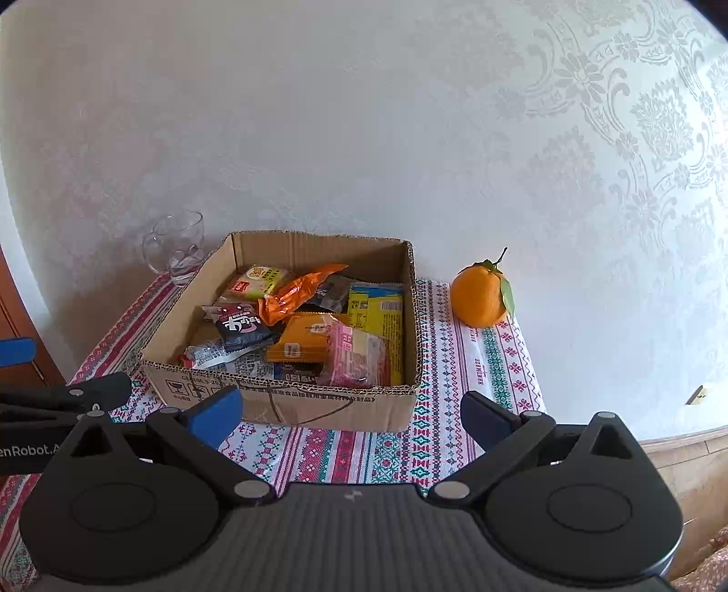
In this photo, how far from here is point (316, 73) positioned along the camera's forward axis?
0.35 metres

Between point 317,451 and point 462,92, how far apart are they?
0.44 metres

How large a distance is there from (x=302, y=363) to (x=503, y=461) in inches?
11.31

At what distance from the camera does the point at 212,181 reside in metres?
0.46

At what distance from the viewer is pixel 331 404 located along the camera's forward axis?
0.879 ft

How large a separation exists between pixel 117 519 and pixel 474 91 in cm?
48.1

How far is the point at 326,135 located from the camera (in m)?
0.41

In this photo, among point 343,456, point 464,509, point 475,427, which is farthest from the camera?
point 343,456

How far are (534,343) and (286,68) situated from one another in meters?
0.61

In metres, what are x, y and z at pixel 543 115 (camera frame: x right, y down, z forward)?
(0.254, -0.263, 0.344)

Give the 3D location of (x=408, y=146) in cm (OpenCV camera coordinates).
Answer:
(7.2, -21.7, 40.4)

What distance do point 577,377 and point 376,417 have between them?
57.1 centimetres

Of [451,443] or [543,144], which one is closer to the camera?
[451,443]

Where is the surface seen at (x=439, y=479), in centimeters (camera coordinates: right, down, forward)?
(7.6, 14.8, 26.9)

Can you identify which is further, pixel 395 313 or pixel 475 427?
pixel 395 313

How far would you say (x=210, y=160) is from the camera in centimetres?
43.8

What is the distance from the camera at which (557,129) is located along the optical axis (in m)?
0.35

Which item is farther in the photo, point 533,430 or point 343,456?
point 343,456

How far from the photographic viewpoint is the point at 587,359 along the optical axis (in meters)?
0.58

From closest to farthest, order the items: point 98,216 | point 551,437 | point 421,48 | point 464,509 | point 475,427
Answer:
point 464,509, point 551,437, point 475,427, point 421,48, point 98,216

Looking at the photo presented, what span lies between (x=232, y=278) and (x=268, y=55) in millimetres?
324

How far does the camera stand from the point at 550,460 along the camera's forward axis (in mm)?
78

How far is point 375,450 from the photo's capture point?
0.958 ft
